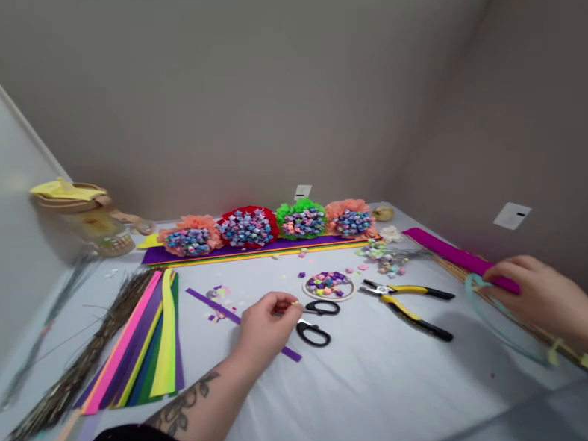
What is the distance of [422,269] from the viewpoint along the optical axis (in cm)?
47.7

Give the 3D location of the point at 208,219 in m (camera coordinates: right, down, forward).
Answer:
(-0.172, -0.002, 0.471)

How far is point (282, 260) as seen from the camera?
18.87 inches

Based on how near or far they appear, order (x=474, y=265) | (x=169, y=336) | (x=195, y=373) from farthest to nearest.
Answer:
1. (x=474, y=265)
2. (x=169, y=336)
3. (x=195, y=373)

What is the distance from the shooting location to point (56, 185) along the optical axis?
37.4 centimetres

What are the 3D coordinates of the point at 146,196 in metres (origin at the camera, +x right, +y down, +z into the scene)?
(-0.708, -0.148, 1.123)

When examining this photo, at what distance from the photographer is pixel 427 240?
56.5 centimetres

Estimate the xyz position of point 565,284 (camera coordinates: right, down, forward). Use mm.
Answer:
(302, 95, 261)

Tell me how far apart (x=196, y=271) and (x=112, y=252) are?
182 millimetres

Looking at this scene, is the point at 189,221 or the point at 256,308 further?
the point at 189,221

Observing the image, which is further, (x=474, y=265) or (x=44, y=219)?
(x=474, y=265)

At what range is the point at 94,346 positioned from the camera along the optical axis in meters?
0.295

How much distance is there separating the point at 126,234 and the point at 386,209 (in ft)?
2.003

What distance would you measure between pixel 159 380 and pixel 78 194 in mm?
376

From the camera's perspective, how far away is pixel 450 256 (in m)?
0.514

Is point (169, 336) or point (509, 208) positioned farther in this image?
point (509, 208)

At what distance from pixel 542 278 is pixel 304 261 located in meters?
0.336

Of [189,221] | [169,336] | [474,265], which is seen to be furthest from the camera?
[474,265]

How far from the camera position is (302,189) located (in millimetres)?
627

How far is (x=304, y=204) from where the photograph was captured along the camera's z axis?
1.702 ft

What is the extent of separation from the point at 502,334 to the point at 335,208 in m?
0.394

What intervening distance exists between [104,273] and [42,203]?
179mm

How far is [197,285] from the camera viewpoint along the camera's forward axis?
0.410m
